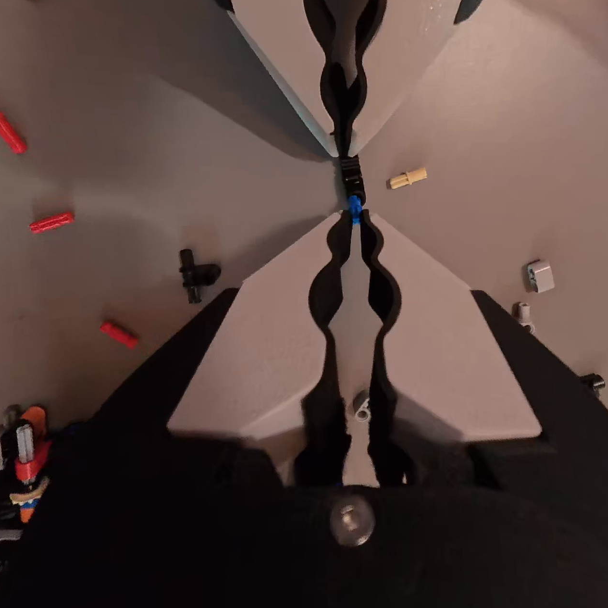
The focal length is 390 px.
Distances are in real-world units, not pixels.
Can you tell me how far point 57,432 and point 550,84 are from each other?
0.894ft

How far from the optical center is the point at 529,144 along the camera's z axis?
149 millimetres

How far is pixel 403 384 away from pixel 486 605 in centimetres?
3.3

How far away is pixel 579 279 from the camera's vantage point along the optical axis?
176 millimetres

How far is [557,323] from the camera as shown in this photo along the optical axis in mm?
186

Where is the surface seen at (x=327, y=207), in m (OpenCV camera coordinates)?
(0.012, -0.043, 0.164)

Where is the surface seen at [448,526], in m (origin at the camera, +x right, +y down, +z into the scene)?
(0.019, 0.027, 0.051)

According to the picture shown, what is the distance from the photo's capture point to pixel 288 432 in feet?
0.239

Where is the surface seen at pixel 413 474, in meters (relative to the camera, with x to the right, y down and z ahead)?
(0.063, 0.089, 0.216)

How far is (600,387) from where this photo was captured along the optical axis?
194mm

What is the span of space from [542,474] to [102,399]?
19.4 cm

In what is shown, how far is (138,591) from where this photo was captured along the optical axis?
51 millimetres

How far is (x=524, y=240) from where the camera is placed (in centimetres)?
16.8

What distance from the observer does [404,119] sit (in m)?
0.147

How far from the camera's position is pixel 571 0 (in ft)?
0.412
